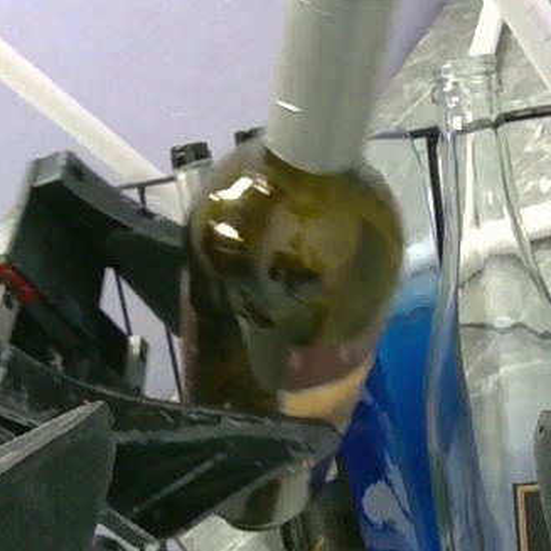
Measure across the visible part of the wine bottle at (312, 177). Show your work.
Real span: about 5.0 cm
Edge pixels: (212, 174), (383, 180)
Span in the image = sqrt((383 - 212)^2 + (180 - 174)^2) = 171 px
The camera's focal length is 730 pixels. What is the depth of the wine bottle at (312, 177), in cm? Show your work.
Distance = focal length * real span / span in the image = 730 * 5.0 / 171 = 21.3 cm
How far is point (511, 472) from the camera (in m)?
0.335
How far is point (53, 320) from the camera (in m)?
0.265
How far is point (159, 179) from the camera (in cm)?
59.6
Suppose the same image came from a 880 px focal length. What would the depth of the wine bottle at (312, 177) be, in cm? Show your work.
Distance = focal length * real span / span in the image = 880 * 5.0 / 171 = 25.7 cm
